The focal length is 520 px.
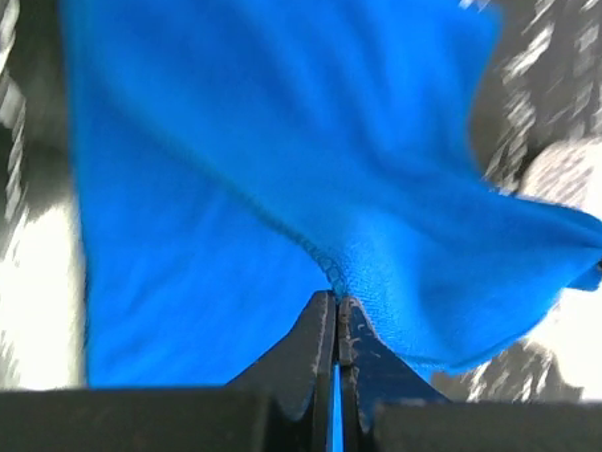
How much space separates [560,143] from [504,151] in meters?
0.098

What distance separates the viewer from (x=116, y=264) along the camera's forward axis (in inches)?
11.12

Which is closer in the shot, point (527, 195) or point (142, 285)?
point (142, 285)

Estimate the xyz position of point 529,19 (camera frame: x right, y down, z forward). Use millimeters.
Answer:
(203, -184, 445)

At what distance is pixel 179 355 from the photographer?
0.314m

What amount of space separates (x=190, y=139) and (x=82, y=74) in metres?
0.060

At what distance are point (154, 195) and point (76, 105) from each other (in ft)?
0.191

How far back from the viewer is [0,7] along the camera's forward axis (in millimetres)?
236

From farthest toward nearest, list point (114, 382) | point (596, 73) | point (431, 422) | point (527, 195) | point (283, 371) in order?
point (596, 73)
point (527, 195)
point (114, 382)
point (283, 371)
point (431, 422)

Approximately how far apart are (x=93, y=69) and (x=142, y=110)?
2.9cm

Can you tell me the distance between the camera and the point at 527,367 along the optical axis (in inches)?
22.25

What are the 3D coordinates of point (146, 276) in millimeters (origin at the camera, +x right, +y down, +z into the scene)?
(-85, 28, 292)

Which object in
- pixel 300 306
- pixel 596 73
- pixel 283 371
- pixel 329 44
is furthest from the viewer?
pixel 596 73

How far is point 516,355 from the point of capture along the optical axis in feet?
1.790

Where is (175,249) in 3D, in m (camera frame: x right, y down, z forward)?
(-0.070, 0.014, 0.299)

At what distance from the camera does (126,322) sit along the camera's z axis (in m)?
0.291

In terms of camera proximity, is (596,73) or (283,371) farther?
(596,73)

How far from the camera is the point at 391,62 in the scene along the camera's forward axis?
0.359 meters

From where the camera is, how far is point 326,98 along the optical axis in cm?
33.3

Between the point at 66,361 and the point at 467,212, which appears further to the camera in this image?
the point at 467,212

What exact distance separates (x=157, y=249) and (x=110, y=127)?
0.069 metres

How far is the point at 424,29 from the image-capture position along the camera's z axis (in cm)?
37.4

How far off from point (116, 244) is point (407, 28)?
9.55 inches
